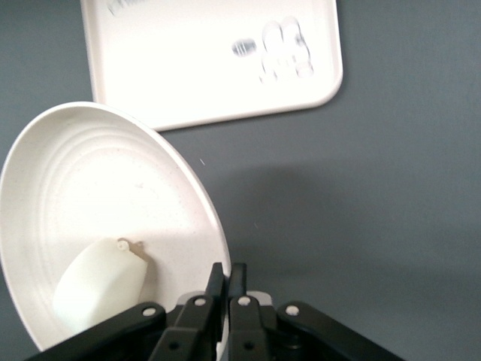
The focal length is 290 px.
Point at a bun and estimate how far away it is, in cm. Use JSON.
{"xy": [98, 289], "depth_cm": 18.4}
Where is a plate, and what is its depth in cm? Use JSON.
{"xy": [91, 188], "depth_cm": 19.8}
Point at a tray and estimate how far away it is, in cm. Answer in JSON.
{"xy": [187, 68], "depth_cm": 35.1}
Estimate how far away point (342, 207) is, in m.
0.32
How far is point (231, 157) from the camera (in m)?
0.35
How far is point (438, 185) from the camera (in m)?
0.30
